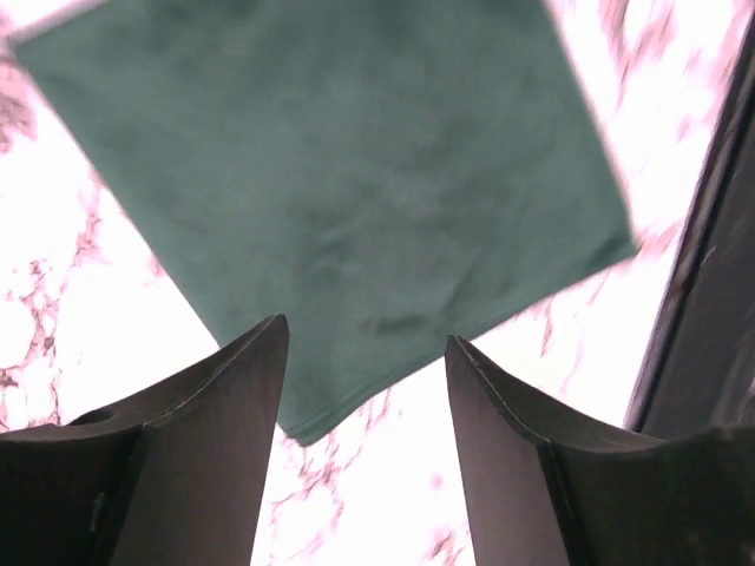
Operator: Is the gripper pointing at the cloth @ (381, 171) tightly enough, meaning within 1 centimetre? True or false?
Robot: false
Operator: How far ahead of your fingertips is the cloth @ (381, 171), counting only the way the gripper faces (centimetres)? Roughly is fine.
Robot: 12 centimetres
